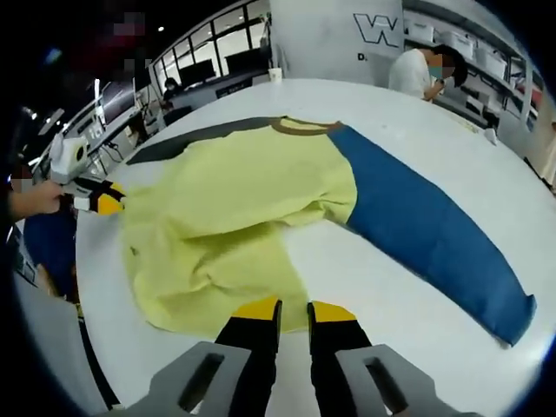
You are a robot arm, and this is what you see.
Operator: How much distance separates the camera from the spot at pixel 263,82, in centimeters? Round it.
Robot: 56 cm
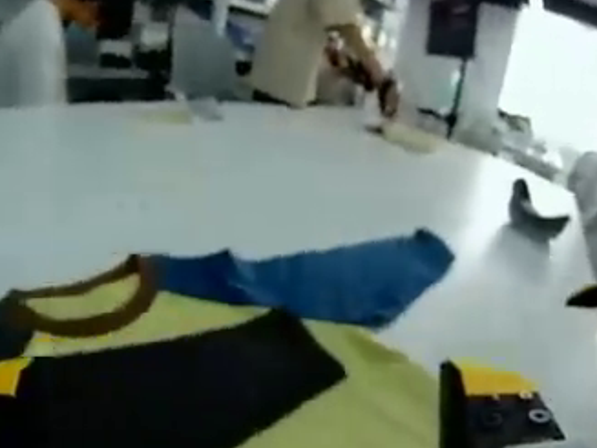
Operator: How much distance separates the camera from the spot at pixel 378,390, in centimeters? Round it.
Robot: 29 cm
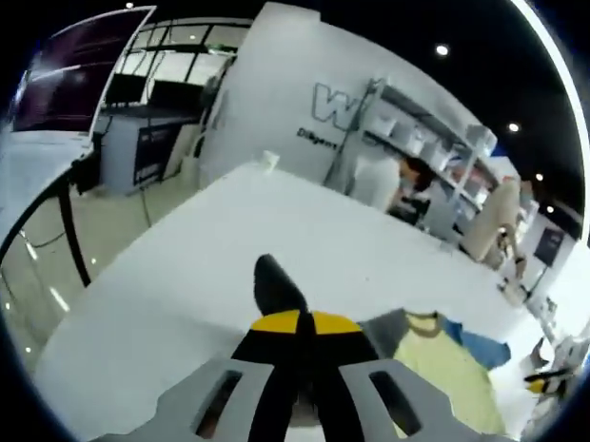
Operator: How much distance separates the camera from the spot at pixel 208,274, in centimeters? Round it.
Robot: 28 cm
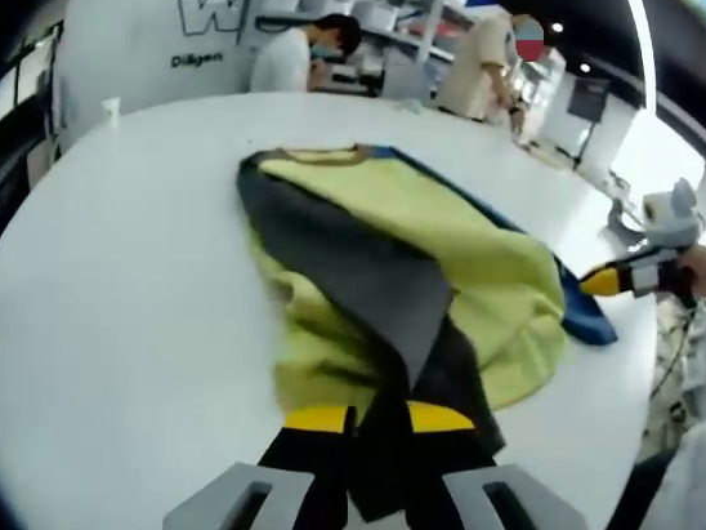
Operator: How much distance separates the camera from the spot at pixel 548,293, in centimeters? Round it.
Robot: 16 cm
